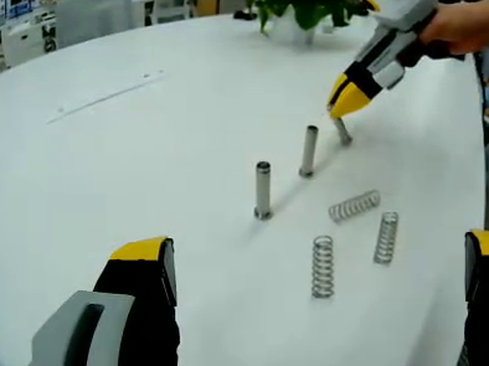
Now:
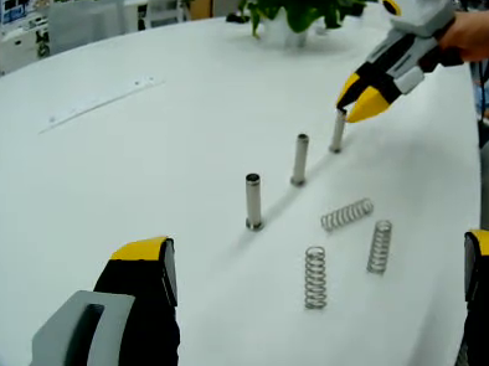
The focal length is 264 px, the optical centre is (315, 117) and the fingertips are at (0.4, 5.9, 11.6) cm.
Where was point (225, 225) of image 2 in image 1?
[232, 214]
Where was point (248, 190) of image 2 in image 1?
[258, 178]
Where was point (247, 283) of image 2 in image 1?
[254, 272]
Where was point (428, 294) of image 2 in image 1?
[432, 288]
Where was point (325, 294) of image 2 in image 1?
[332, 283]
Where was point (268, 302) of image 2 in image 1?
[275, 290]
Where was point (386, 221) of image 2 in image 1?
[393, 213]
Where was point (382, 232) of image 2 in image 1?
[389, 223]
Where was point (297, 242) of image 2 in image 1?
[305, 232]
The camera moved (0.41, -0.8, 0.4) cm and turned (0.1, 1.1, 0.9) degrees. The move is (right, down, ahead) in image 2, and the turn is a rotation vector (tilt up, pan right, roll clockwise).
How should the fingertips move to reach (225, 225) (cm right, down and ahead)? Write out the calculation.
Same point in image 1: (232, 214)
Lens distortion: too large to triangulate
Estimated depth ≈ 21.7 cm
Right of the camera ≈ -8.3 cm
Down from the camera ≈ 9.9 cm
From the fingertips = (right, down, depth) − fingertips = (-8.3, 9.9, 21.7) − (0.4, 5.9, 11.6) = (-8.7, 4.0, 10.1) cm
Is that point where the fingertips would close? no
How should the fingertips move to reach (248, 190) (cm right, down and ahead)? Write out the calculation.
Same point in image 1: (258, 178)
Lens distortion: too large to triangulate
Estimated depth ≈ 19.5 cm
Right of the camera ≈ -5.2 cm
Down from the camera ≈ 5.7 cm
From the fingertips = (right, down, depth) − fingertips = (-5.2, 5.7, 19.5) − (0.4, 5.9, 11.6) = (-5.6, -0.2, 7.9) cm
Is that point where the fingertips would close? no
